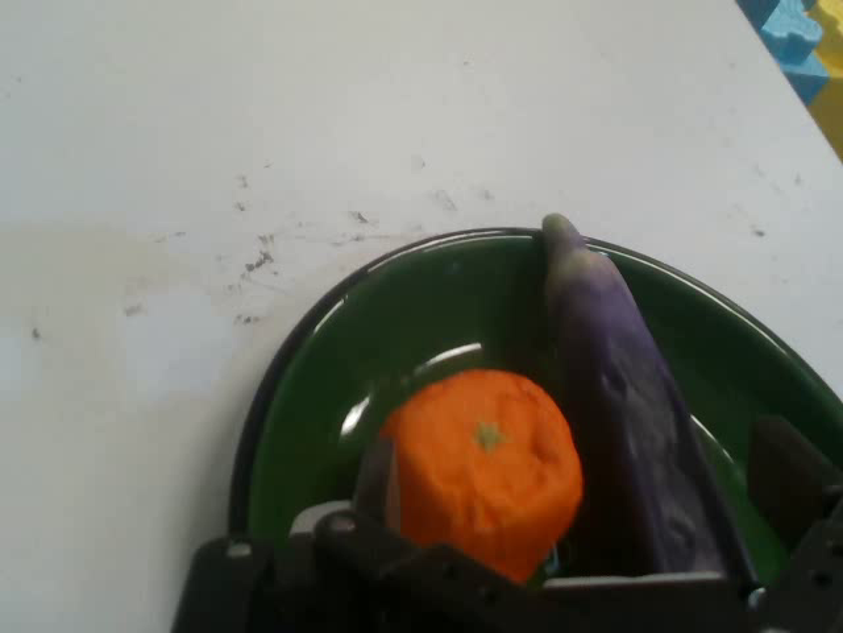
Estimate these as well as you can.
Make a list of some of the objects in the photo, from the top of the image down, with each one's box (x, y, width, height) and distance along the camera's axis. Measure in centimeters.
1. purple eggplant: [543, 215, 212, 367]; 23.3 cm
2. green bowl: [229, 229, 614, 353]; 28.7 cm

